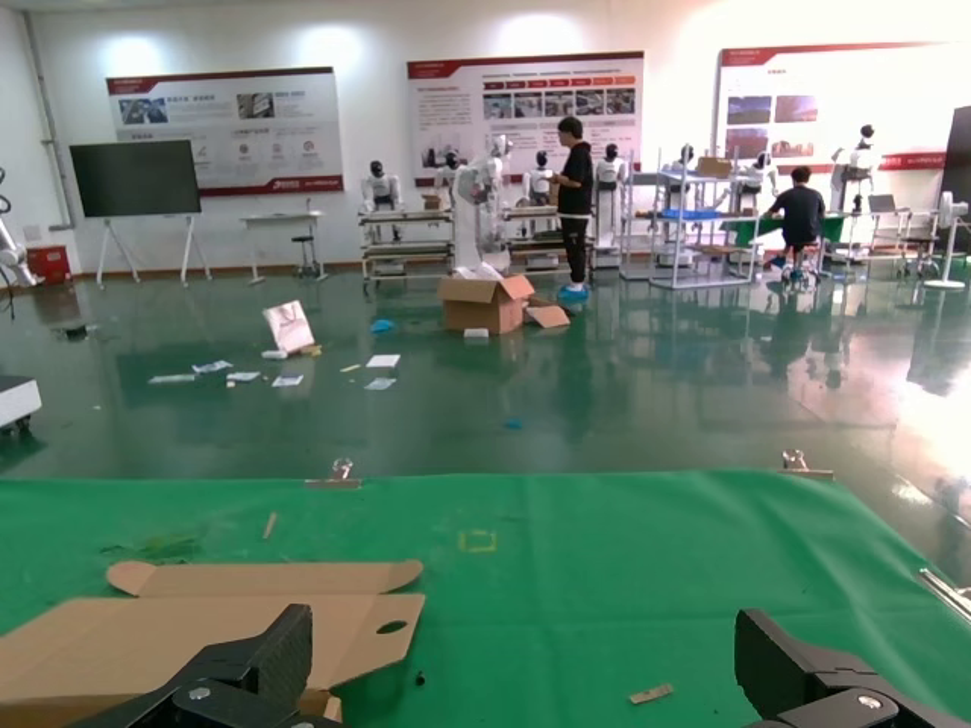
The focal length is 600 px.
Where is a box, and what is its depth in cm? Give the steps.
Position in the image: (477, 304)
Edges: (443, 306), (522, 305)
Span in pixels = √((522 − 443)² + (306 − 305)²) = 79 px
Actual span ≈ 56.5 cm
Depth = focal length × actual span ÷ span in pixels = 600 × 56.5 ÷ 79 = 429.1 cm
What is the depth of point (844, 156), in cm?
536.9
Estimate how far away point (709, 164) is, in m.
5.55
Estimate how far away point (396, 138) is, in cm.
573.5
